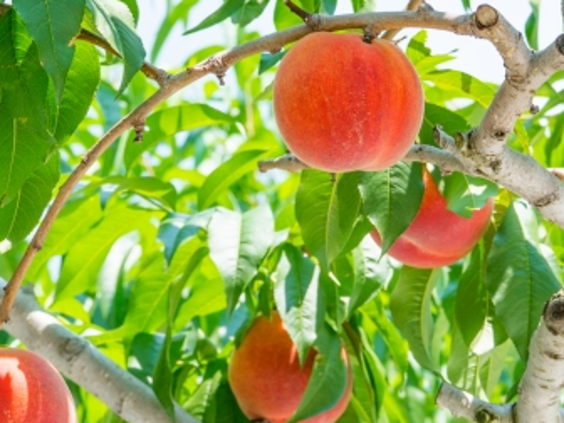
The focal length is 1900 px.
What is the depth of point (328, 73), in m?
1.051
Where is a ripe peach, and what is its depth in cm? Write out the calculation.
Location: (348, 103)
Edges: (276, 78), (420, 126)
Size in the image = √((420 − 276)² + (126 − 78)²) = 152 px
True size ≈ 8.4 cm
Depth = focal length × true size ÷ size in the image = 1900 × 8.4 ÷ 152 = 105.0 cm
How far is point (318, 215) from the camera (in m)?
1.187
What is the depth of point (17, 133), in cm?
101.2
